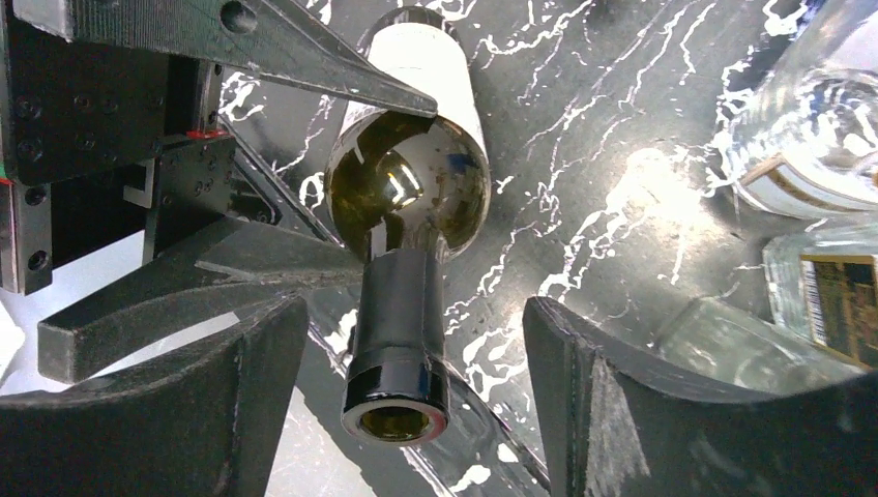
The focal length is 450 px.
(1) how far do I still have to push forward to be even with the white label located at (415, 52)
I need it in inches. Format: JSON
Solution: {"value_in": 5.1}
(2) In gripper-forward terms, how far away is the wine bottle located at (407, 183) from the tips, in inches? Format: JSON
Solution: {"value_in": 2.0}
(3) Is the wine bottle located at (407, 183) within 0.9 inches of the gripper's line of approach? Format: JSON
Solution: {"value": true}
